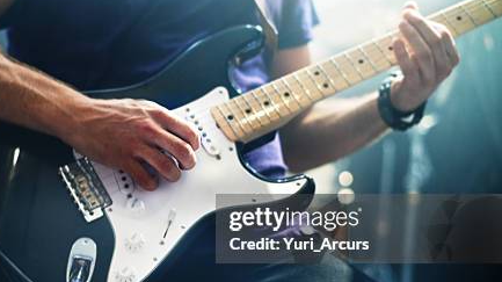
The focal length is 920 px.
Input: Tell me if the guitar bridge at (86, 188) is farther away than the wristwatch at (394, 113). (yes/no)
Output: no
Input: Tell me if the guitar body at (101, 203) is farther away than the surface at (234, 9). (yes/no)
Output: no
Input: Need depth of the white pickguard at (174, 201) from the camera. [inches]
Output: 43.8
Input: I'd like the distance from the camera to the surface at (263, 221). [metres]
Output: 1.119
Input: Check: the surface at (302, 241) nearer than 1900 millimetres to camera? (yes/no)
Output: yes
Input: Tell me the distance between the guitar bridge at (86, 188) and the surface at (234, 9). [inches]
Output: 14.3
